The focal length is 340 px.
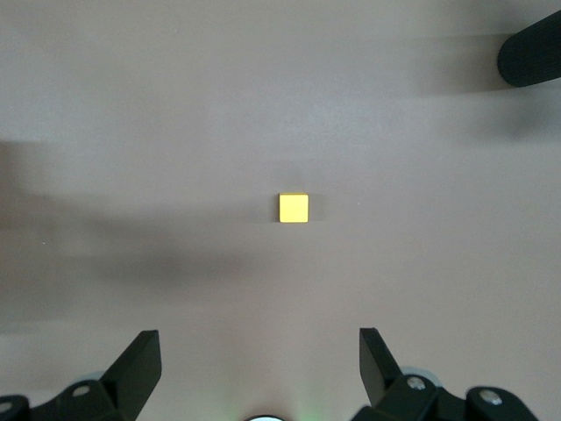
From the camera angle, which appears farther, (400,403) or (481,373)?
(481,373)

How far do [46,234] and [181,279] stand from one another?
28.0cm

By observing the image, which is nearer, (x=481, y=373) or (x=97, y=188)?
(x=97, y=188)

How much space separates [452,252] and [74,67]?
0.806 meters

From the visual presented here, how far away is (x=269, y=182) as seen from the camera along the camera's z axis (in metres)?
0.654

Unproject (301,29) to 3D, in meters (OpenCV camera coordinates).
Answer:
(0.033, -0.330, 0.610)

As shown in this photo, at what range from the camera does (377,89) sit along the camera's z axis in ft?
2.063

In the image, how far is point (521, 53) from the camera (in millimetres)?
555

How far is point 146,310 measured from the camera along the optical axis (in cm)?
69.2

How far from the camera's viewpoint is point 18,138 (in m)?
0.632

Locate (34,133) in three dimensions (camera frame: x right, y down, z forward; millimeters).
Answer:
(-467, -147, 632)

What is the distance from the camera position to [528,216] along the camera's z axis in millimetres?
671

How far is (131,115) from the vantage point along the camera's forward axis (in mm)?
629

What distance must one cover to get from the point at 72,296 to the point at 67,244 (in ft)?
0.362

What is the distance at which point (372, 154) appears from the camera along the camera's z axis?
648 mm

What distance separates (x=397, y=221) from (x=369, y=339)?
554 mm

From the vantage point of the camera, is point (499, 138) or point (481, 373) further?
point (481, 373)

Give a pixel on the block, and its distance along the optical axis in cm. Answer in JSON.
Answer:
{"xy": [293, 208], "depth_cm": 61.7}
